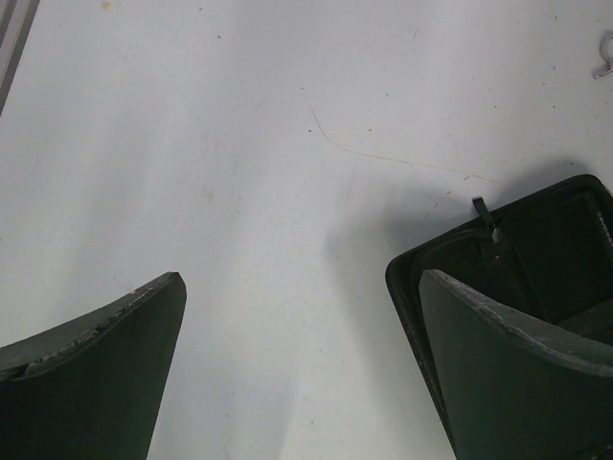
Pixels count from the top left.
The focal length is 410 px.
Depth-wise, the point at (571, 150) or the point at (482, 307): which comes first?
The point at (482, 307)
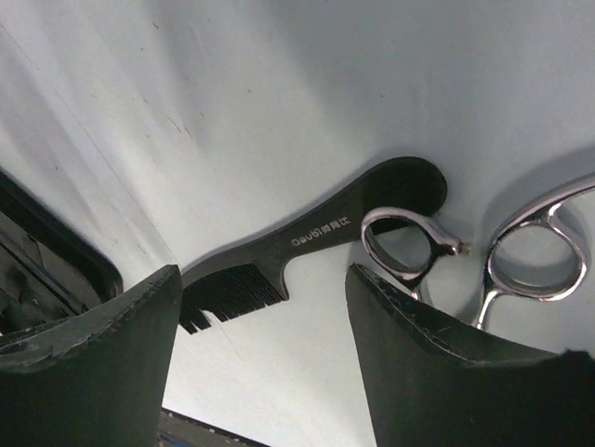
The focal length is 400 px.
Depth-wise, the point at (271, 155) or the point at (447, 347): which comes first?
The point at (447, 347)
